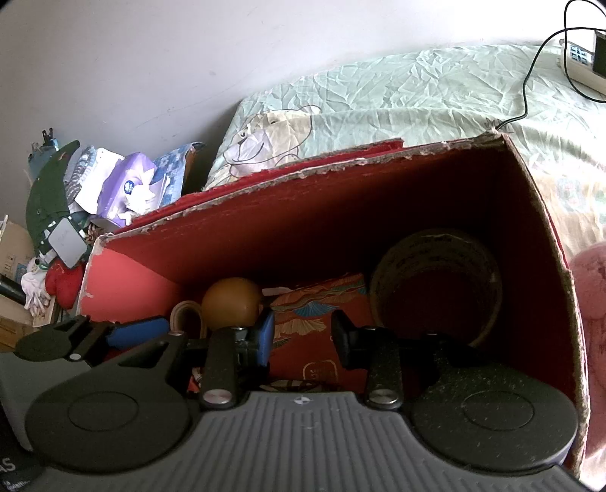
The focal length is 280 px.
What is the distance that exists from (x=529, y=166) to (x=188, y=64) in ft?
1.898

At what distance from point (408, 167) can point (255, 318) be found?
15.6 cm

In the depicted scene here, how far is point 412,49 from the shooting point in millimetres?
380

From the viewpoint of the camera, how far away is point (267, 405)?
0.176 feet

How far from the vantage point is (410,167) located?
0.414ft

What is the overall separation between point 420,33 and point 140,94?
1.910ft

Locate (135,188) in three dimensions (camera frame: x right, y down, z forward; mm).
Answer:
(-311, -108, 456)

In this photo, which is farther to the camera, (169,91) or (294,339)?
(169,91)

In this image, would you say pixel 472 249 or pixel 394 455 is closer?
pixel 394 455

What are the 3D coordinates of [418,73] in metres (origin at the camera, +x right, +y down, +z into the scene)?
(0.175, -0.261, 0.345)

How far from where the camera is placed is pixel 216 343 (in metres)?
0.081

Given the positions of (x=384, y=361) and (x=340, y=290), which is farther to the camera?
(x=340, y=290)

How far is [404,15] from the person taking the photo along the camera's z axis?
1.064 ft

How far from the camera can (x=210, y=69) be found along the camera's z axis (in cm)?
45.3

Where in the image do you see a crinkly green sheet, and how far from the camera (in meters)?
(416, 101), 0.317 meters

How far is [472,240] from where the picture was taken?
15.6cm

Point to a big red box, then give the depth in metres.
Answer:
(303, 211), 0.163 metres

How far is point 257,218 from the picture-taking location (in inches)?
6.66

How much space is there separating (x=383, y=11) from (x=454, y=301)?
1.457ft
